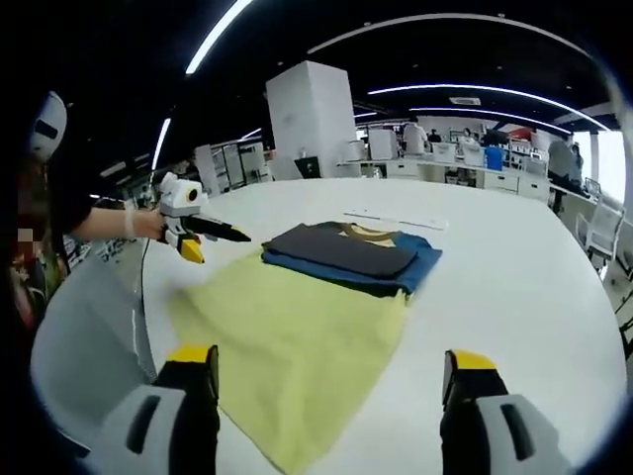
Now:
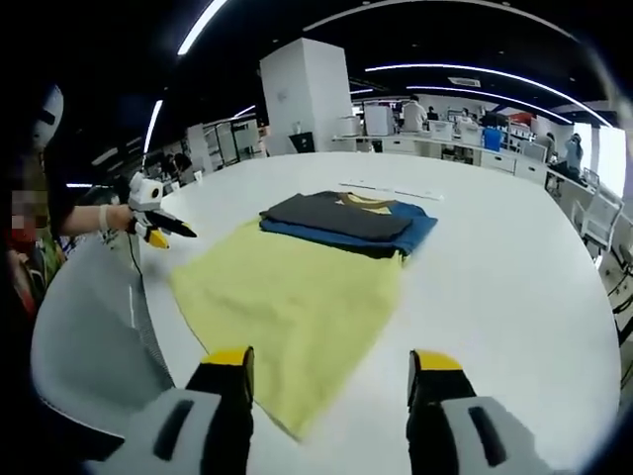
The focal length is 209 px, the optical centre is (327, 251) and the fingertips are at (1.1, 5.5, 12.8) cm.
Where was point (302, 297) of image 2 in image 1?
[302, 336]
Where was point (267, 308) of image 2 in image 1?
[266, 346]
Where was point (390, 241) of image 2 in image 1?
[393, 279]
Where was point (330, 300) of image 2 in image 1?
[331, 341]
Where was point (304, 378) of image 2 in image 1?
[300, 422]
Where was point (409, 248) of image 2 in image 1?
[413, 286]
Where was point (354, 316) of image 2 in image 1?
[355, 357]
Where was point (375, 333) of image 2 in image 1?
[375, 377]
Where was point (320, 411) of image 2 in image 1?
[317, 455]
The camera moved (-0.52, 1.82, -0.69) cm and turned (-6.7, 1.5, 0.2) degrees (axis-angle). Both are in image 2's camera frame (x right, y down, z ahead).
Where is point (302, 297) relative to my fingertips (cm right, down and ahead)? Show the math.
Match in image 1: (302, 336)
Lens distortion: too large to triangulate
Depth: about 24.0 cm
Right of the camera: about -3.0 cm
Down from the camera: about 5.4 cm
From the fingertips = (right, down, depth) - fingertips = (-3.0, 5.4, 24.0) - (1.1, 5.5, 12.8) = (-4.1, -0.1, 11.2) cm
Would the fingertips close on that exact spot? no
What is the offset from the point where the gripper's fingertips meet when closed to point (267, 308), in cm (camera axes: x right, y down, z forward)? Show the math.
Match in image 1: (266, 346)
Lens distortion: too large to triangulate
Depth: about 23.1 cm
Right of the camera: about -7.1 cm
Down from the camera: about 6.6 cm
From the fingertips = (right, down, depth) - fingertips = (-7.1, 6.6, 23.1) - (1.1, 5.5, 12.8) = (-8.2, 1.1, 10.3) cm
Would the fingertips close on that exact spot? no
